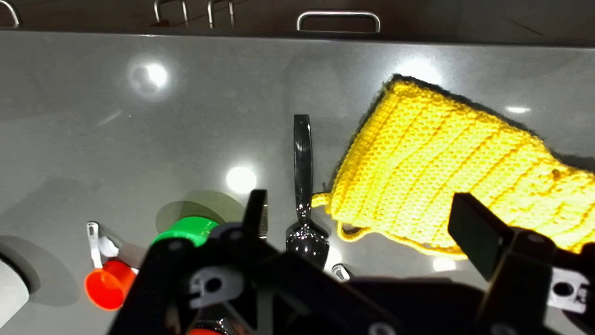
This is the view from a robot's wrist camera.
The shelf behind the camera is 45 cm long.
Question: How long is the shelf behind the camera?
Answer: 45 cm

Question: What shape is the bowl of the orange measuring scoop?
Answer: Round, like a cup

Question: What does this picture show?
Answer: A robot gripper is above a shiny gray counter holding a yellow knitted item, a black spoon-like utensil, an orange scoop and a green object.

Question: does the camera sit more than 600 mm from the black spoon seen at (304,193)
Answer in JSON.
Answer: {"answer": false}

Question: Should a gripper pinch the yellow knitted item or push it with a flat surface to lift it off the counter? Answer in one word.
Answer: Pinch

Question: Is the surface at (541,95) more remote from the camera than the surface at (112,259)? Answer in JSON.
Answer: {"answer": false}

